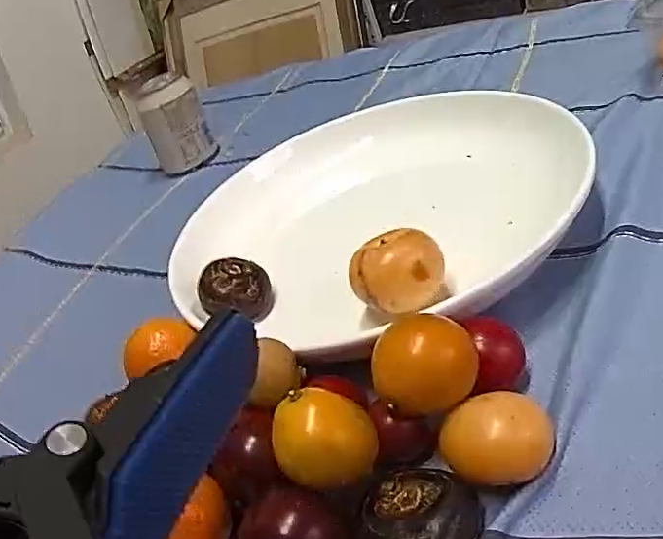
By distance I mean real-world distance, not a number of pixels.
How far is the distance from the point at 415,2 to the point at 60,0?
3.225 feet

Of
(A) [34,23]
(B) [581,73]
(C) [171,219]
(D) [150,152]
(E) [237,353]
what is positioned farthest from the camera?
(A) [34,23]

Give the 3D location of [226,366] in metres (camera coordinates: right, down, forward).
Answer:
(-0.019, 0.018, 0.107)

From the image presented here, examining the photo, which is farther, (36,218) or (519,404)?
(36,218)

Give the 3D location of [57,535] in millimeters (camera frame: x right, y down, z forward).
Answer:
(-36, 34, 64)

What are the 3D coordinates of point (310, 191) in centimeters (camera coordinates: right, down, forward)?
(-1.6, -5.5, 43.0)

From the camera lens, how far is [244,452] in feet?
0.727

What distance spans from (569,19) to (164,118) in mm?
428

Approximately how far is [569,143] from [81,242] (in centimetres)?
44.0

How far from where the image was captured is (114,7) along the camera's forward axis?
1.552 meters

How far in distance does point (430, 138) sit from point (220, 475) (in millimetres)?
287

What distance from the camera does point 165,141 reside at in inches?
22.42

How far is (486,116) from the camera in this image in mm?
392

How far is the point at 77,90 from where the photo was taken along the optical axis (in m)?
1.506

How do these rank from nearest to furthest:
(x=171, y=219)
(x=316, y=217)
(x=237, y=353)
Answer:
(x=237, y=353), (x=316, y=217), (x=171, y=219)

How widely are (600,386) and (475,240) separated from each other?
0.387 ft

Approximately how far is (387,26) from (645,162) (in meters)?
1.267

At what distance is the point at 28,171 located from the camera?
1.413 metres

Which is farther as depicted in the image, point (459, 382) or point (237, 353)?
point (459, 382)

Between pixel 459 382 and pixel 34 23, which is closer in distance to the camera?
pixel 459 382

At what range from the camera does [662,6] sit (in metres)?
0.361

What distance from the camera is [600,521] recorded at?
17.7 cm

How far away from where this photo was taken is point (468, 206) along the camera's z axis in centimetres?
34.5
